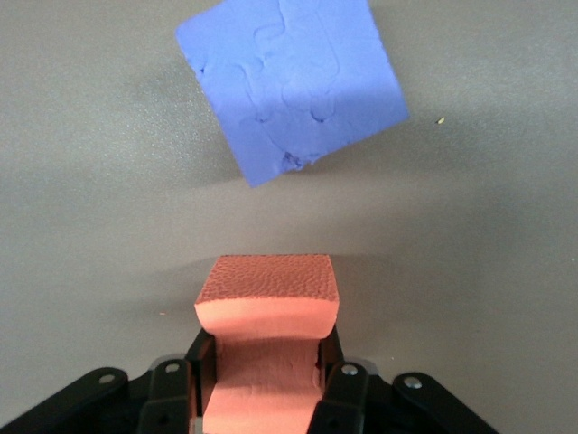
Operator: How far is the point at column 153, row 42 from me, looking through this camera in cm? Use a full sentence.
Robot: From the look of it, the point at column 153, row 42 is 16.6 centimetres from the camera.
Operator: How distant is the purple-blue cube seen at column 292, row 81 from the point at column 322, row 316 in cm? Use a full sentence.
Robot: The point at column 322, row 316 and the purple-blue cube seen at column 292, row 81 are 8.5 centimetres apart.
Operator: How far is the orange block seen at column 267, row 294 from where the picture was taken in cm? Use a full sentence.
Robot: The orange block seen at column 267, row 294 sits 13.7 centimetres from the camera.
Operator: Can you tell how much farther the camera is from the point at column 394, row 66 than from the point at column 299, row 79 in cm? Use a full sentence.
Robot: Subtracting the depth of the point at column 299, row 79 from that of the point at column 394, row 66 gives 5.7 centimetres.
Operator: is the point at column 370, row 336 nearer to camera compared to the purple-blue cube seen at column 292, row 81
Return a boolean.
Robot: False
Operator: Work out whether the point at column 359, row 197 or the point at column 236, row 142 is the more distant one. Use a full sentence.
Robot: Given the point at column 359, row 197 and the point at column 236, row 142, the farther one from the lens is the point at column 359, row 197.
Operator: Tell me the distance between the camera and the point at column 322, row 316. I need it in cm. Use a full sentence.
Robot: The distance between the lens and the point at column 322, row 316 is 13.5 centimetres.
